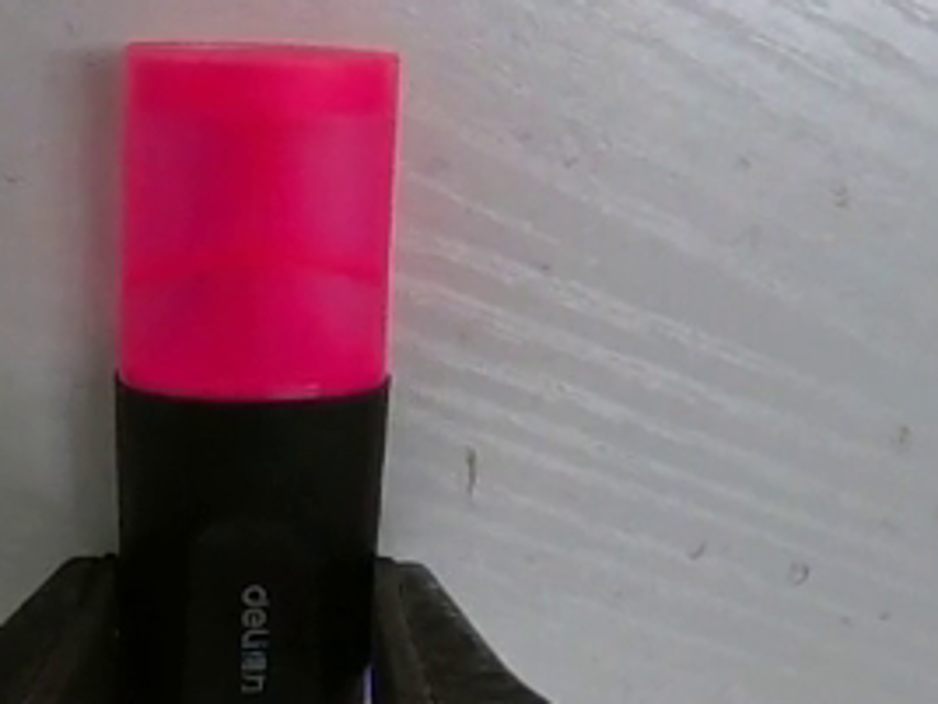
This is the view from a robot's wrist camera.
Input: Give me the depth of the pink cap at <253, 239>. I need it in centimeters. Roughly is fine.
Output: 12 centimeters or so.
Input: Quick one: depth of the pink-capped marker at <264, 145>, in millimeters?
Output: The camera is 121 millimeters from the pink-capped marker at <264, 145>.
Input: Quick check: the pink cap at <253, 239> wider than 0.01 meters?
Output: Yes
